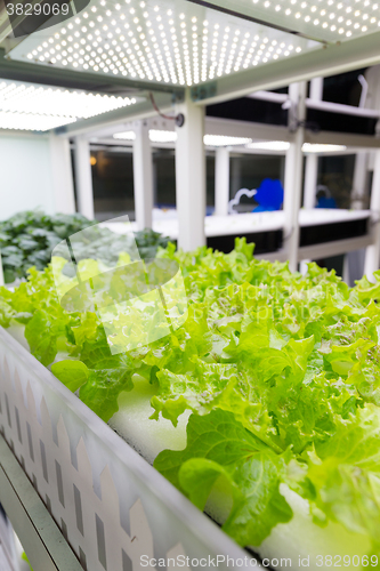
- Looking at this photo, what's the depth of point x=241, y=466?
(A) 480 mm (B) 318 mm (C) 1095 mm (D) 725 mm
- D
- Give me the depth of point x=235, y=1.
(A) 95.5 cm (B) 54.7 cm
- A
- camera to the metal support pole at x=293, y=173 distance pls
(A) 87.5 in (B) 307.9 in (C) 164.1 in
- A
